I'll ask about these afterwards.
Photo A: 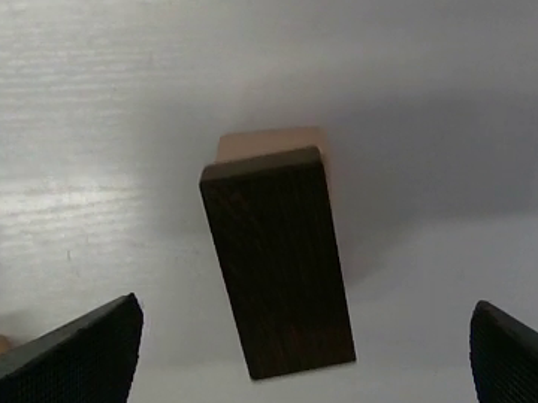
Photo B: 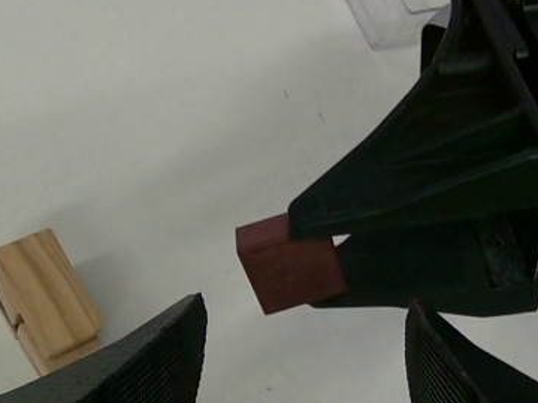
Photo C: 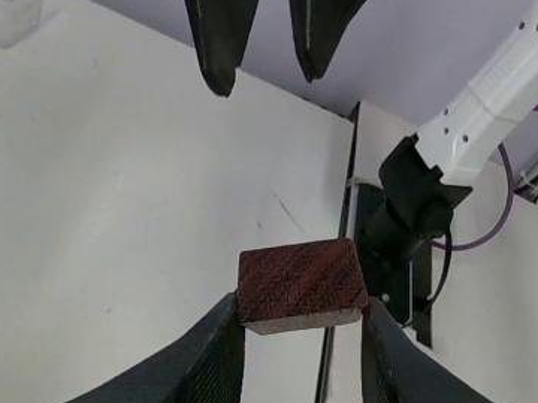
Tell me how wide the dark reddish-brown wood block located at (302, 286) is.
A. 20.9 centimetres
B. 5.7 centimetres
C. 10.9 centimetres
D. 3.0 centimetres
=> D
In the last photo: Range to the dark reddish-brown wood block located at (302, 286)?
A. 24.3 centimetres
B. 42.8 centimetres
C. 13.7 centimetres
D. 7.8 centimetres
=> C
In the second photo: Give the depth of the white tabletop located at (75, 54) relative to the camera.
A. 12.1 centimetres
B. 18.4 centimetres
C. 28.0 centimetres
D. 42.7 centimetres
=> D
